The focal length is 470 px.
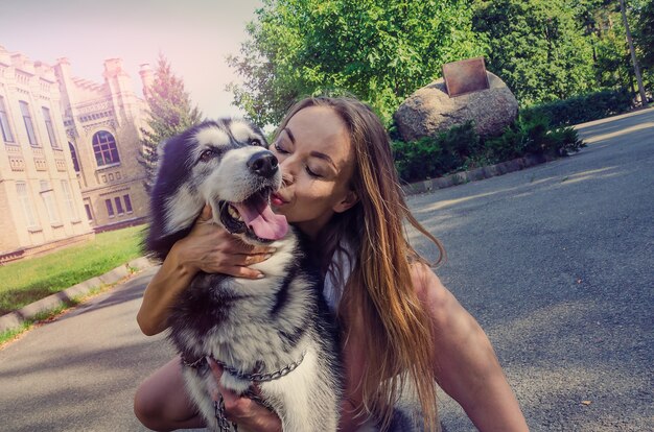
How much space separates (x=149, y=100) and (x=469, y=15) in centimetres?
2647

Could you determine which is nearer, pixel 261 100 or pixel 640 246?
pixel 640 246

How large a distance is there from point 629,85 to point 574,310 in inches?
1657

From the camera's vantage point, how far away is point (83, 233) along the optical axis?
2589cm

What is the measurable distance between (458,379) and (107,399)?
302 cm

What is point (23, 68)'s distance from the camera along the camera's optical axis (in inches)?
914

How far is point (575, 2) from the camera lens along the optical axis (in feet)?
123

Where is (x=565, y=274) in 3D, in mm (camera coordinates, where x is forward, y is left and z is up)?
(3779, -1926, -476)

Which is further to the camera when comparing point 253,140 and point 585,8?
point 585,8

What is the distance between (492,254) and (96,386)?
12.9 feet

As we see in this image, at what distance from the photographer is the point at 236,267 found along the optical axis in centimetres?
186

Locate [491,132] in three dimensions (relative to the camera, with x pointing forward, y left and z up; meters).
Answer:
(11.56, -4.06, 2.08)

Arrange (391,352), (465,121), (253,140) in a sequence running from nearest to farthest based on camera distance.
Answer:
(391,352), (253,140), (465,121)

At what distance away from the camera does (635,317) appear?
9.16 feet

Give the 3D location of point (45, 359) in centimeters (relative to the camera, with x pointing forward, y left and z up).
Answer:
(515, 310, -158)

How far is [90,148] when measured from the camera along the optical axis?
125ft

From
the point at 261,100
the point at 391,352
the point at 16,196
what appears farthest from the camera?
the point at 261,100

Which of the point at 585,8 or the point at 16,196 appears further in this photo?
the point at 585,8

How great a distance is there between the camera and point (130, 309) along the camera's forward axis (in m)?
6.58

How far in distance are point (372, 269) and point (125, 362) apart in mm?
3487

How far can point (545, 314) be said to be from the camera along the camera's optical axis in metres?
3.20

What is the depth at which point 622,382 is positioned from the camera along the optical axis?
7.30ft

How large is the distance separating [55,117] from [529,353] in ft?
94.4
